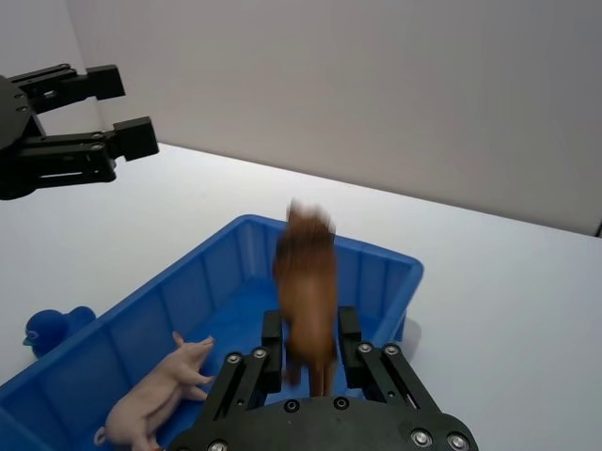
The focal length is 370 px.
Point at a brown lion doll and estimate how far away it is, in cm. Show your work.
Pixel: (307, 277)
Edge pixels: (278, 298), (336, 298)
Size in the image = 336 - 278 = 58 px
True size ~ 2.5 cm
Distance from the camera = focal length * true size / size in the image = 370 * 2.5 / 58 = 15.9 cm
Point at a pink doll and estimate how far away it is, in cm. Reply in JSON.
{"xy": [160, 391], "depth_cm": 23.1}
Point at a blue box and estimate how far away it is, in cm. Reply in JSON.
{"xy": [386, 256], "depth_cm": 29.2}
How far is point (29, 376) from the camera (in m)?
0.206
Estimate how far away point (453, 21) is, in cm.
41.0
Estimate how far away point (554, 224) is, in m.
0.449
